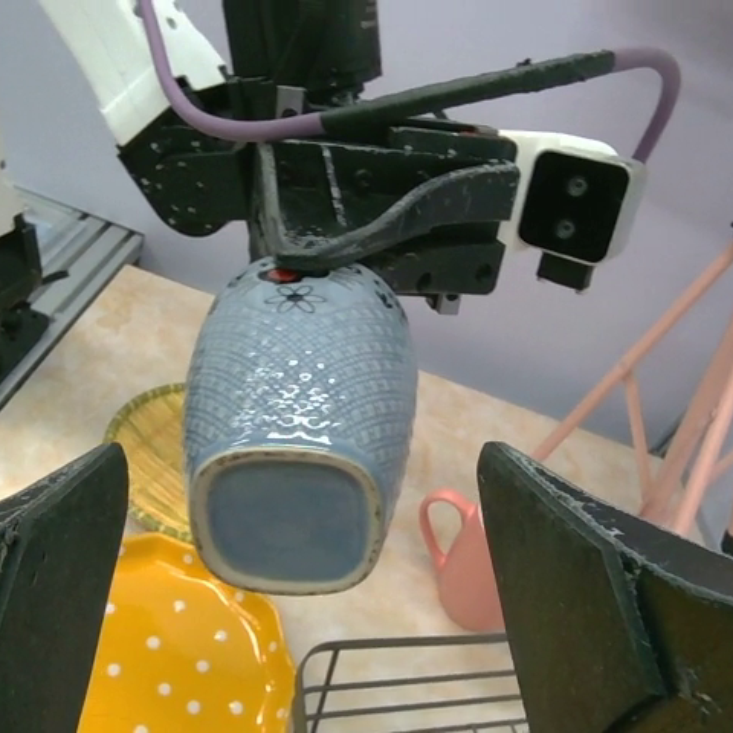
Depth to the yellow plate at [144, 428], please. Answer in centimetres. 56.0
What's the minimum gripper opening that fits around the grey printed ceramic mug at [301, 373]? Answer in centimetres. 5.3
Please compute the straight-line distance between the yellow plate at [144, 428] and the grey printed ceramic mug at [301, 373]. Answer in centimetres. 44.0
Looking at this photo, what's the depth of the grey printed ceramic mug at [301, 373]? Answer in centimetres. 14.8
